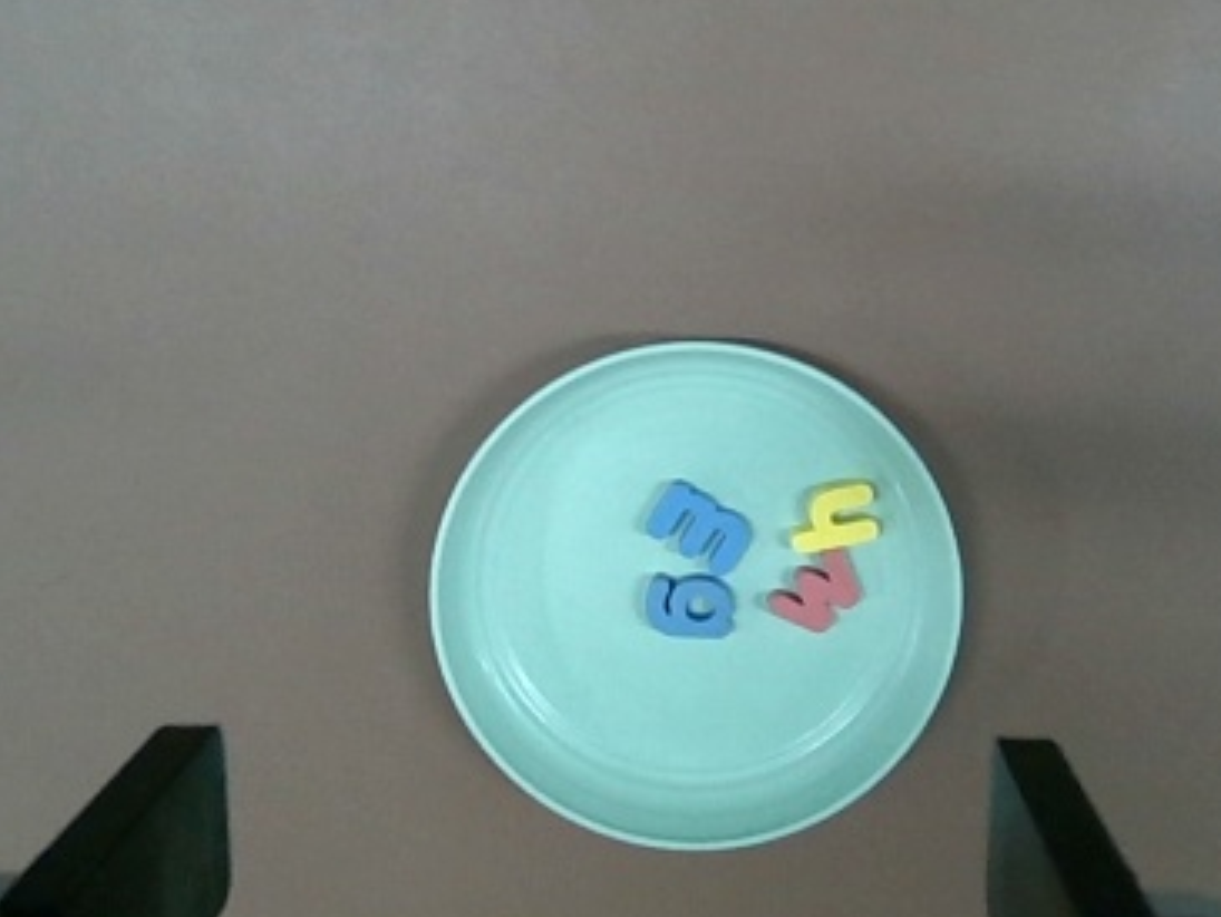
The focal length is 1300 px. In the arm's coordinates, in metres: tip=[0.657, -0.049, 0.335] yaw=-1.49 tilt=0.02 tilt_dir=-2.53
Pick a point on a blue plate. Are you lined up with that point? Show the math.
Blue plate: pixel (677, 741)
Where the gripper would land: (656, 383)
Offset right in the picture ≈ 0.005 m
Offset up in the picture ≈ -0.146 m
Picture right, in the arm's axes = (cos(yaw), sin(yaw)) = (cos(-1.49), sin(-1.49)) = (0.081, -0.997)
Picture up, in the arm's axes = (-sin(yaw), cos(yaw)) = (0.997, 0.081)
Move = offset right × picture right + offset up × picture up = 0.005 × (0.081, -0.997) + (-0.146) × (0.997, 0.081) = (-0.145, -0.017) m
Target = tip + move = (0.657, -0.049) + (-0.145, -0.017) = (0.512, -0.066) m
Length of the move = √((-0.145)² + (-0.017)²) = 0.146 m
Lined up (within 0.02 m)? 0.146 ≥ 0.02, so no
